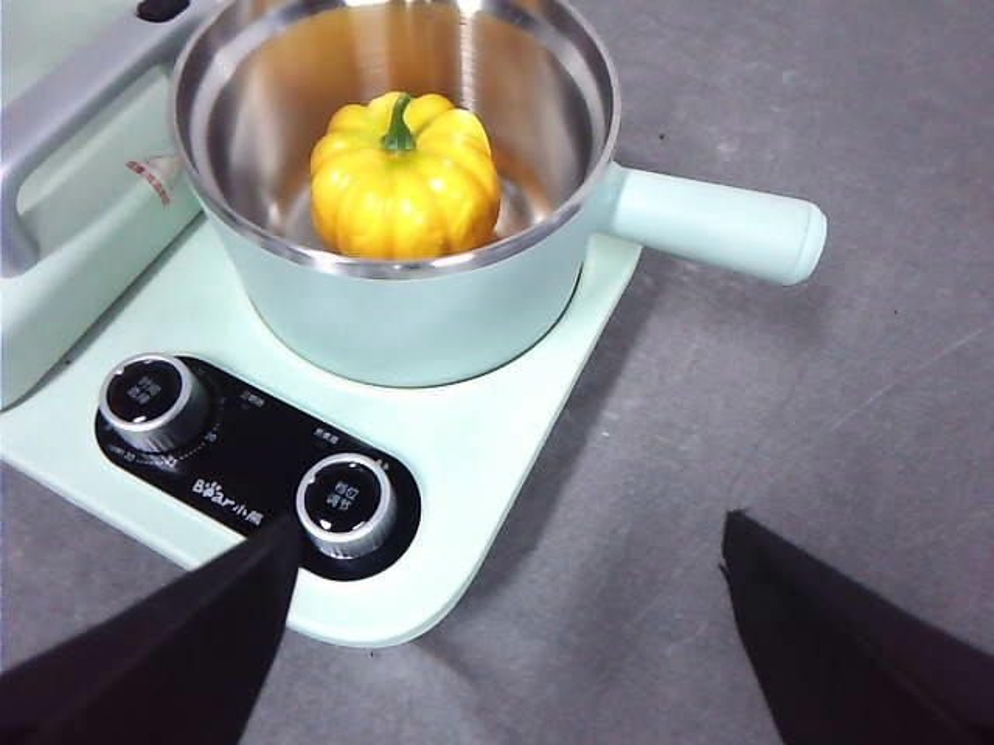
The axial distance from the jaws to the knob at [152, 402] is 13.4 cm.
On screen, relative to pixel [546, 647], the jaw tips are higher.
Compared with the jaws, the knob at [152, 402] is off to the left.
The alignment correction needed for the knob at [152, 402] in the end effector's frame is 13.2 cm to the left and 3.3 cm down.
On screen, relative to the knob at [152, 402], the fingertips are lower.
